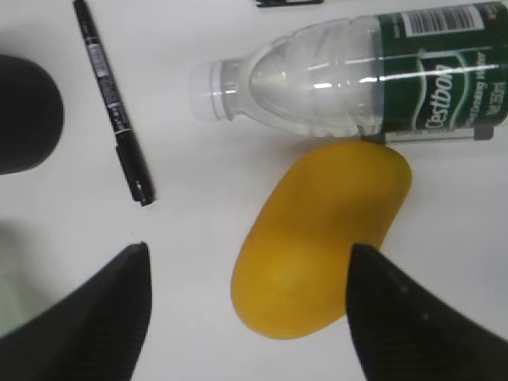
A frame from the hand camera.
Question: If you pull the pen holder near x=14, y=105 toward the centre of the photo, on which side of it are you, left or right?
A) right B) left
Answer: A

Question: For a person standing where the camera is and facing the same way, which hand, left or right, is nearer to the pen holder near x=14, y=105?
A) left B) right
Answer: A

